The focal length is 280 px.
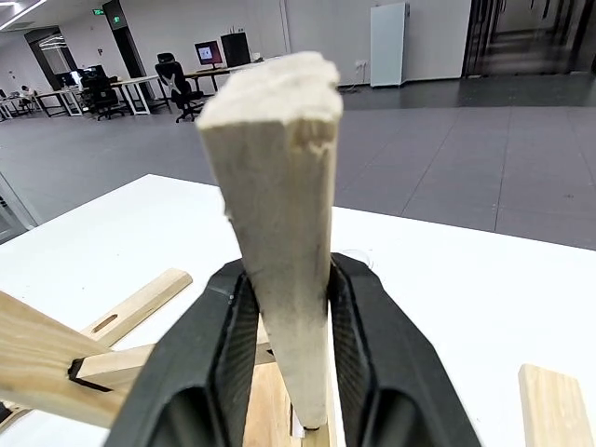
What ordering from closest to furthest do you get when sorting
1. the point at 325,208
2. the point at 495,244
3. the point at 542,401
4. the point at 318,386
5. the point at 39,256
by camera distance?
the point at 325,208, the point at 318,386, the point at 542,401, the point at 495,244, the point at 39,256

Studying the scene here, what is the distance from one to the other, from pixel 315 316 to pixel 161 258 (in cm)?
43.0

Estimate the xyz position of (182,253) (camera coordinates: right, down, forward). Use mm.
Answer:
(-185, 22, 458)

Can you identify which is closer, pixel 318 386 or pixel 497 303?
pixel 318 386

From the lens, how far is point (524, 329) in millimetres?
272

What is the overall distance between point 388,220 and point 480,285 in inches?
6.51

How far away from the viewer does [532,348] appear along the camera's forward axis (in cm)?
25.6

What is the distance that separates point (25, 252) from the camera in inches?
20.78

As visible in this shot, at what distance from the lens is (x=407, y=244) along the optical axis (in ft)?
1.30

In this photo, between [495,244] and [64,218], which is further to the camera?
[64,218]

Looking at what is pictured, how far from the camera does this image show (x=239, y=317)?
0.222ft

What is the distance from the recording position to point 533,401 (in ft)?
0.70

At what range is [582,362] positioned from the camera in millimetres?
239

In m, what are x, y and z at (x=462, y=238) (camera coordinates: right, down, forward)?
(0.228, -0.002, 0.389)

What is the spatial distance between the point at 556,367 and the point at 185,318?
317 mm

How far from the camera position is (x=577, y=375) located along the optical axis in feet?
0.76

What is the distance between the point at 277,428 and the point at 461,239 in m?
0.33

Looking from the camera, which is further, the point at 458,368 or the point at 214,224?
the point at 214,224

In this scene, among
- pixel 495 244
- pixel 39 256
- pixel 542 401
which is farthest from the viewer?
pixel 39 256

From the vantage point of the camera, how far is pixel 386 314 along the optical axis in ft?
0.21

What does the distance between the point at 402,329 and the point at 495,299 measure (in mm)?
312

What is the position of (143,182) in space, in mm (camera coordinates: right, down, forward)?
(-399, -150, 740)

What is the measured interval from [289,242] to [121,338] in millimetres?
349
